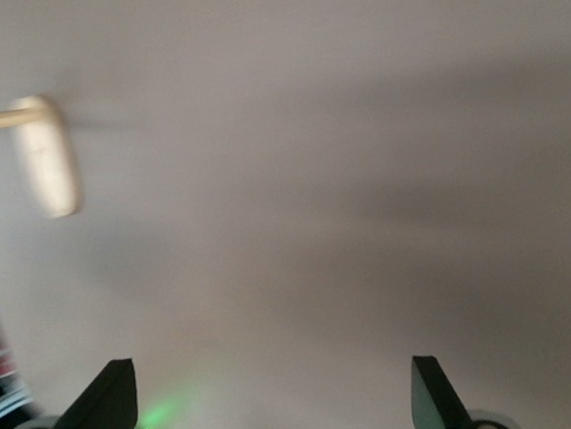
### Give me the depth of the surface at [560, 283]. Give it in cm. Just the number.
34.6

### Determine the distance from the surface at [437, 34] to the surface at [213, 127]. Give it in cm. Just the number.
28.2

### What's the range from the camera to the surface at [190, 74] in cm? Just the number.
53.6

